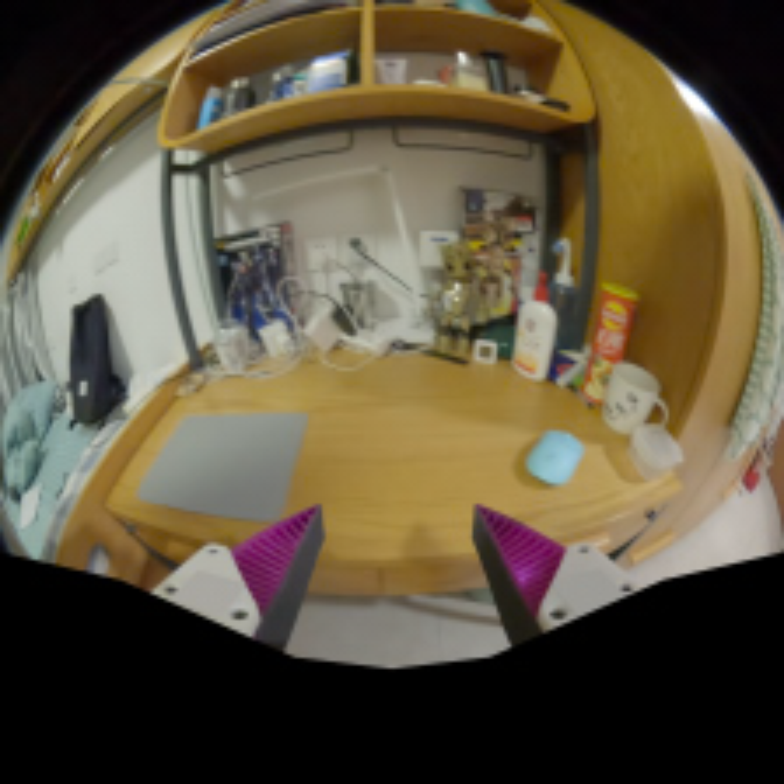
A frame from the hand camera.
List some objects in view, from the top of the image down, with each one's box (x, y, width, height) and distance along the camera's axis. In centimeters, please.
- gold robot figurine: [438, 242, 34, 115], 60.2 cm
- white lotion bottle: [511, 273, 45, 109], 48.9 cm
- red chip can: [581, 284, 59, 118], 37.4 cm
- white power adapter: [304, 304, 39, 50], 65.3 cm
- clear plastic cup: [214, 318, 34, 56], 60.5 cm
- white power adapter: [259, 322, 35, 35], 66.4 cm
- white mug: [602, 364, 66, 70], 35.5 cm
- gray mat: [136, 413, 172, 109], 39.0 cm
- light blue object: [525, 430, 59, 56], 34.2 cm

